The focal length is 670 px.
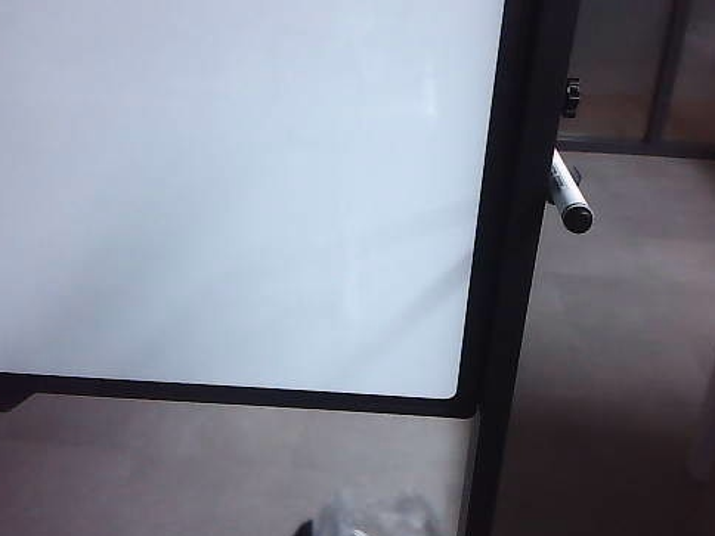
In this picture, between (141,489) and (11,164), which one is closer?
(11,164)

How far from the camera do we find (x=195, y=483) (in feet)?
4.404

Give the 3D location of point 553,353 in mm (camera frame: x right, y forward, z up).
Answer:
(510, 1729, -223)

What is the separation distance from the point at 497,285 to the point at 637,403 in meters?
1.300

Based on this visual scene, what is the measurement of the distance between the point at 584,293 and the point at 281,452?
1.074 metres

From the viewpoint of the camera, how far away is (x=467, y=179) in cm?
40.9

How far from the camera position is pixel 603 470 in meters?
1.382

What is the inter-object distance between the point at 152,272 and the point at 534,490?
43.02 inches

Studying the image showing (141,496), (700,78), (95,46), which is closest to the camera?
(95,46)

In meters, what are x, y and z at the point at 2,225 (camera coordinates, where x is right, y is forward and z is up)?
(-0.229, 0.447, 0.028)

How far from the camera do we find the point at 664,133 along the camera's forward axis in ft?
9.470

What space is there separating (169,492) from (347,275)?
1.040 metres

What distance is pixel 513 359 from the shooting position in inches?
18.10

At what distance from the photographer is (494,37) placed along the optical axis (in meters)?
0.368

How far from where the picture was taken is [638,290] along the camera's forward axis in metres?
2.027

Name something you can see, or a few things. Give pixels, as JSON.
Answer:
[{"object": "marker pen", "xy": [570, 197]}]

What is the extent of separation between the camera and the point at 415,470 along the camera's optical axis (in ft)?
4.506

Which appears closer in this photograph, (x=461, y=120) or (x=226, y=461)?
(x=461, y=120)
